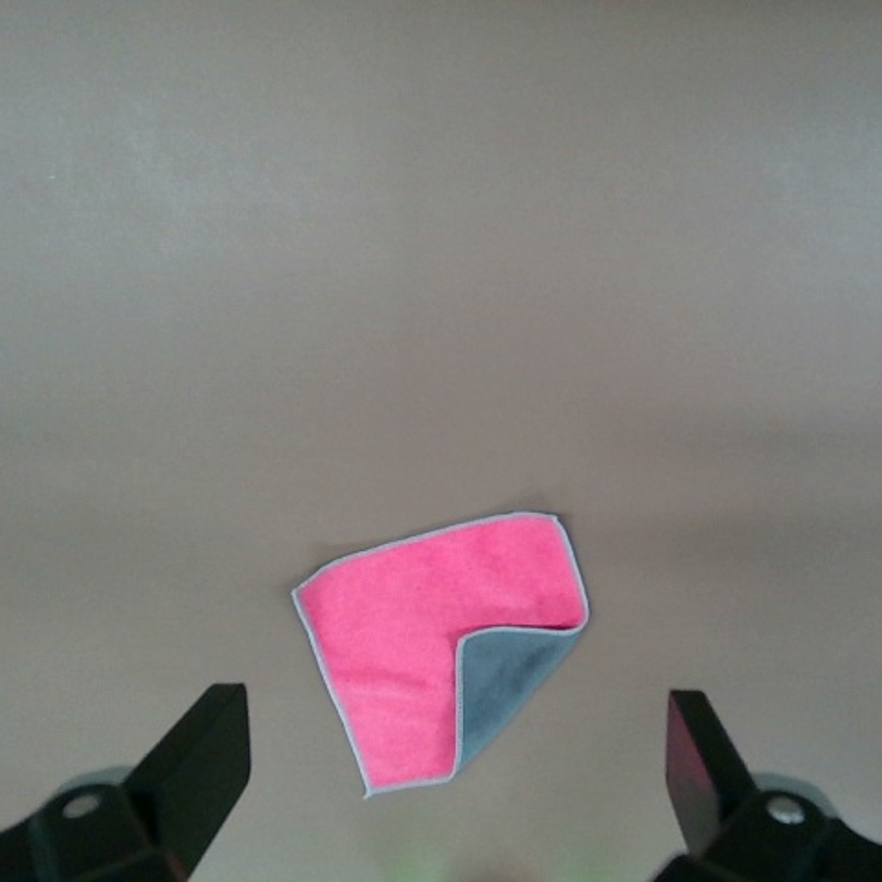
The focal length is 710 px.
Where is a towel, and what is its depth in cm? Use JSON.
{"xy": [405, 644], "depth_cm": 62.5}
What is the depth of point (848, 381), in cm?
58.5
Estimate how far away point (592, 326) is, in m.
0.566
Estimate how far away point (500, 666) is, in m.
0.629
